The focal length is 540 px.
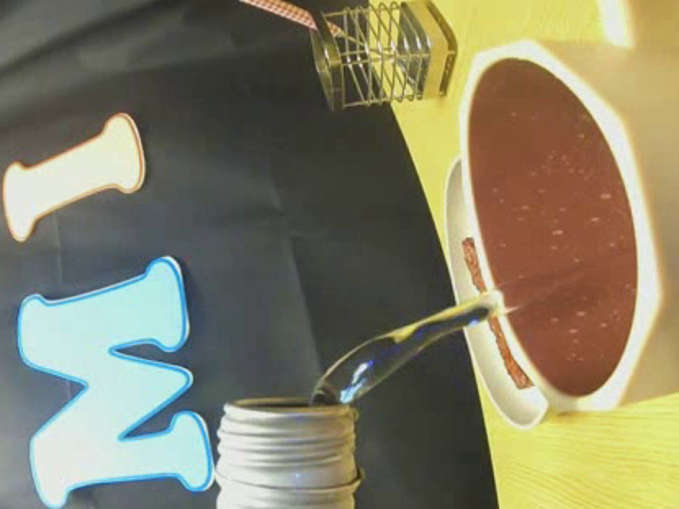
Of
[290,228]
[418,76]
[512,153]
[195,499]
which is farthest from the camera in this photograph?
[290,228]

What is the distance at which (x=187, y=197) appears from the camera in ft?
2.416

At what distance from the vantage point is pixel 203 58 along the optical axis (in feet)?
2.768

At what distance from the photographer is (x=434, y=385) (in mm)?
587

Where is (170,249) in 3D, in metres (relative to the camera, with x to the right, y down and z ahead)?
(-0.225, -0.015, 0.708)

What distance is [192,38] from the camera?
86.1cm

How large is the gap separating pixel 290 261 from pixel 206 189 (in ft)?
0.591

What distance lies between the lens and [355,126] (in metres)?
0.741

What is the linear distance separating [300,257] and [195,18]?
1.927 feet

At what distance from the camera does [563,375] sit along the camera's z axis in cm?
9.1

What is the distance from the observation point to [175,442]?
59.3cm

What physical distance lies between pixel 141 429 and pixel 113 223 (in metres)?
0.347

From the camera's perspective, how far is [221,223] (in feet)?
2.329

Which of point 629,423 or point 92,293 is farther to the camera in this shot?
point 92,293

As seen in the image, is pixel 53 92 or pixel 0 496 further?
pixel 53 92

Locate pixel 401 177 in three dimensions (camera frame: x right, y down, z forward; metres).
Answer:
(0.081, -0.118, 0.699)

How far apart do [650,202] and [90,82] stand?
1015mm
